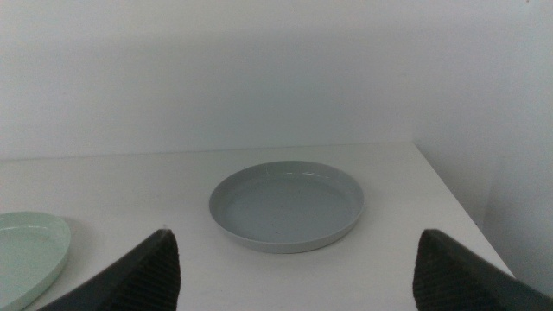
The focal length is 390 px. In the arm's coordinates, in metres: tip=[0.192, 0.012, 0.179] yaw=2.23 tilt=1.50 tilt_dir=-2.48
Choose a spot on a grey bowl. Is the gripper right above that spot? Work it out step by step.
Grey bowl: at (287, 204)
Spot straight below the gripper: below the picture
Offset right in the picture ≈ 0.001 m
Offset up in the picture ≈ 0.327 m
Picture right, in the arm's axes = (cos(yaw), sin(yaw)) = (cos(2.23), sin(2.23)) = (-0.612, 0.790)
Picture up, in the arm's axes = (-sin(yaw), cos(yaw)) = (-0.790, -0.612)
Move = offset right × picture right + offset up × picture up = 0.001 × (-0.612, 0.790) + 0.327 × (-0.790, -0.612) = (-0.259, -0.199) m
Target = tip + move = (0.192, 0.012) + (-0.259, -0.199) = (-0.067, -0.187) m
Distance to move = √((-0.259)² + (-0.199)²) = 0.327 m
Lined up (within 0.02 m)? 0.327 ≥ 0.02, so no
